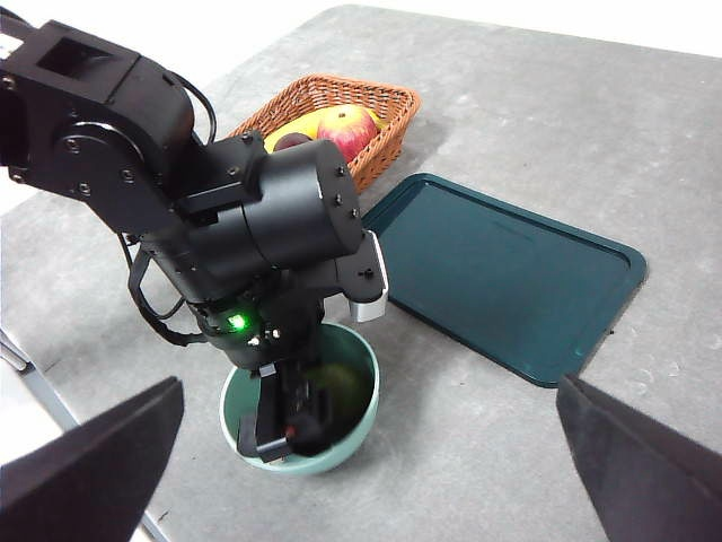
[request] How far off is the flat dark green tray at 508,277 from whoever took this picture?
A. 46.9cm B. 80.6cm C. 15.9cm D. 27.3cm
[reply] A.
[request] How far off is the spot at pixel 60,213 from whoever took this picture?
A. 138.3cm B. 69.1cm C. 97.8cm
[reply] B.
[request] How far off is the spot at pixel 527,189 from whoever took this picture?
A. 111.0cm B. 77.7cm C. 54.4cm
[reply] C.
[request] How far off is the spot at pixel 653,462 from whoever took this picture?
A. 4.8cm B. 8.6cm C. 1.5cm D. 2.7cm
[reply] B.
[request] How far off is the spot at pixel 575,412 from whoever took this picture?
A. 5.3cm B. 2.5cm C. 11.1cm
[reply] C.
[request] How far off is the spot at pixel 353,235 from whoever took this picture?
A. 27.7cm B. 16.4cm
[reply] A.
